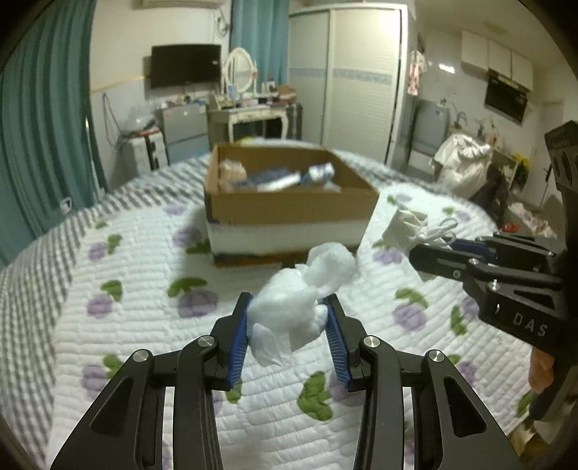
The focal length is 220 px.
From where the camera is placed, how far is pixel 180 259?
282 mm

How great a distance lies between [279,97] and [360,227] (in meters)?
2.284

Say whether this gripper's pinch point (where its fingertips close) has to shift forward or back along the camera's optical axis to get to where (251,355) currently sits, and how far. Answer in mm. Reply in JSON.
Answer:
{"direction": "forward", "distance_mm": 67}

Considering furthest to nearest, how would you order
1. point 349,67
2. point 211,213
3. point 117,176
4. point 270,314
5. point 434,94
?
point 434,94
point 349,67
point 117,176
point 211,213
point 270,314

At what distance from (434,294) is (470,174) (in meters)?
1.325

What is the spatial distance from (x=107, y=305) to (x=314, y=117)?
2723 mm

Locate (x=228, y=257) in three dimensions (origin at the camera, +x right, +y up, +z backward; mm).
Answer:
(-72, -18, -273)

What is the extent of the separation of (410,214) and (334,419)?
0.179 m

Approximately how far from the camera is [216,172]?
32.3cm

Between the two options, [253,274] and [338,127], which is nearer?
[253,274]

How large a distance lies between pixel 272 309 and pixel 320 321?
23 mm

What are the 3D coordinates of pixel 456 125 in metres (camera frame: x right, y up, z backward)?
(2.541, 1.752, -2.248)

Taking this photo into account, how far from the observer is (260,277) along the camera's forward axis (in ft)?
0.912

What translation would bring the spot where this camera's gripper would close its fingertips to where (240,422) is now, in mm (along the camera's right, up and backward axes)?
(-39, -121, -14)

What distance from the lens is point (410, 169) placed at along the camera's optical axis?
8.752 feet

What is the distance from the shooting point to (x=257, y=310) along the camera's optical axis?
0.096 metres

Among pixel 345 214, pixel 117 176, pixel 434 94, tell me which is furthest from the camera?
pixel 434 94

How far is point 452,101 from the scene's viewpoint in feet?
6.861

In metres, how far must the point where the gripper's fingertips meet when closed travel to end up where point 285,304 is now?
0.037

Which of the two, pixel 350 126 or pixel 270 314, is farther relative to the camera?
pixel 350 126

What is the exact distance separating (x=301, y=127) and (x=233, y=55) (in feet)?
3.864

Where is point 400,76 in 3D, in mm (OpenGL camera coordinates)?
(1105, 1609, -1485)

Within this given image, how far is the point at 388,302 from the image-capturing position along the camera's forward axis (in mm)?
243

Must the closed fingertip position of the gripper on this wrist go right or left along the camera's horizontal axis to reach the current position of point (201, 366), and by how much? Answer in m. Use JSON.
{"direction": "left", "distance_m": 0.028}

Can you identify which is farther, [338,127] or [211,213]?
[338,127]

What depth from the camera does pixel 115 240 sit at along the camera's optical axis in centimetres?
28.2

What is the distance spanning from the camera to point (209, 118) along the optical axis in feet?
5.887
